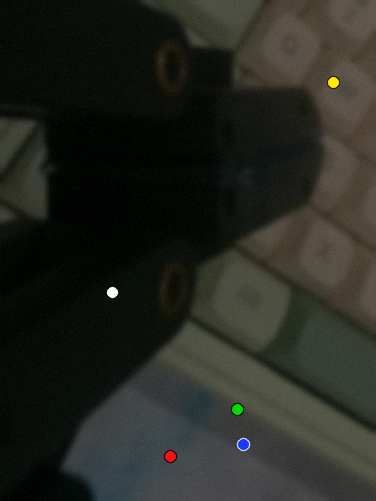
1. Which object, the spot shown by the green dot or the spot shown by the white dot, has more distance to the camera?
spot shown by the green dot
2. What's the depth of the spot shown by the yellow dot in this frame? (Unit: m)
0.150
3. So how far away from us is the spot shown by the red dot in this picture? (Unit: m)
0.171
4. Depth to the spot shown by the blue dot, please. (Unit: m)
0.178
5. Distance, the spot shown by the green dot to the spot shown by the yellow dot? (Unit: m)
0.082
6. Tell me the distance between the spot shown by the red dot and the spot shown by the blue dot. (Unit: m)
0.020
